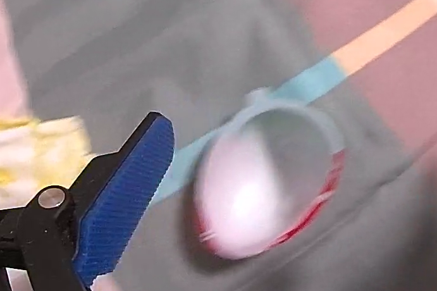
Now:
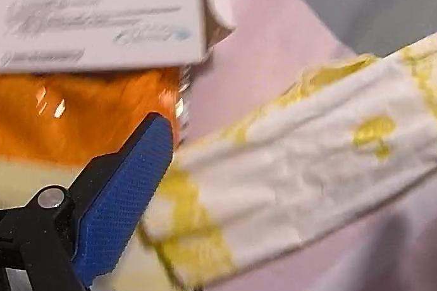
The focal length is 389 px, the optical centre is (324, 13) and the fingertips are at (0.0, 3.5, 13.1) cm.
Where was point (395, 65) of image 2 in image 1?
[24, 135]
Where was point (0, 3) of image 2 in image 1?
out of view
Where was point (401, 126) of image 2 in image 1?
[17, 182]
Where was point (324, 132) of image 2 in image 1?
out of view
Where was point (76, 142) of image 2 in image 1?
out of view
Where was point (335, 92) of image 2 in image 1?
out of view
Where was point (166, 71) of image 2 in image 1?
out of view
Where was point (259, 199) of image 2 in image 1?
out of view
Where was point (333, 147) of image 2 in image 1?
out of view
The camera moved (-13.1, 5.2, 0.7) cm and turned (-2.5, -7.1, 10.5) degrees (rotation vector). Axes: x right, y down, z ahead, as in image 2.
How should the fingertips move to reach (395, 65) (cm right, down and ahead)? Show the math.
Same point in image 1: (24, 135)
Lens distortion: too large to triangulate
Estimated depth ≈ 14.1 cm
Right of the camera = (x − centre x) × depth ÷ focal length = (395 − 324) × 14.1 ÷ 389 = 2.6 cm
Down from the camera = (y − centre y) × depth ÷ focal length = (65 − 13) × 14.1 ÷ 389 = 1.9 cm
From the fingertips = (right, down, depth) − fingertips = (2.6, 1.9, 14.1) − (0.0, 3.5, 13.1) = (2.6, -1.6, 1.0) cm
Between the fingers? maybe
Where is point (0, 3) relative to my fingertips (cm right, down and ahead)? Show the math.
Same point in image 1: out of view, so can't triangulate
Estimated depth ≈ 13.2 cm
Right of the camera ≈ -14.8 cm
Down from the camera ≈ -0.4 cm
From the fingertips = (right, down, depth) − fingertips = (-14.8, -0.4, 13.2) − (0.0, 3.5, 13.1) = (-14.8, -3.9, 0.1) cm
Between the fingers? no
